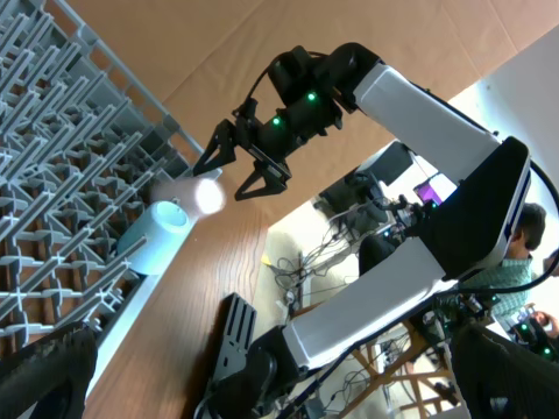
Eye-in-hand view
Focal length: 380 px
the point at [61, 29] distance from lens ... 605 millimeters
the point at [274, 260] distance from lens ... 2813 millimeters
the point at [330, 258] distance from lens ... 3186 millimeters
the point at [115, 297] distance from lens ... 473 millimeters
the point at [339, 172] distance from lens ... 945 millimeters
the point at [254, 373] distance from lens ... 448 millimeters
